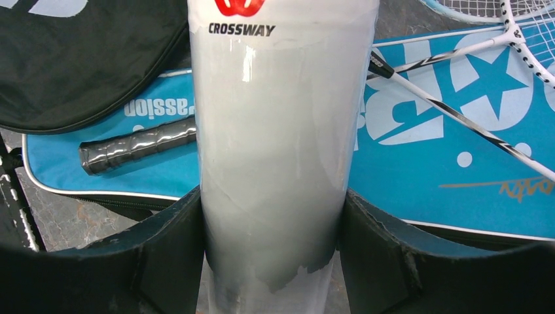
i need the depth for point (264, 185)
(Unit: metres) Around 0.094 m
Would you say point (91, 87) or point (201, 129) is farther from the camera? Point (91, 87)
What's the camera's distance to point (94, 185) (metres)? Around 0.249 m
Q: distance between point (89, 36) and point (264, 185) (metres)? Around 0.241 m
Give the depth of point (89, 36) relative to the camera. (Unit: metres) Around 0.239 m
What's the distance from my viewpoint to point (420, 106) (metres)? Around 0.275 m
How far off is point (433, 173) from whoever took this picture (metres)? Around 0.281 m
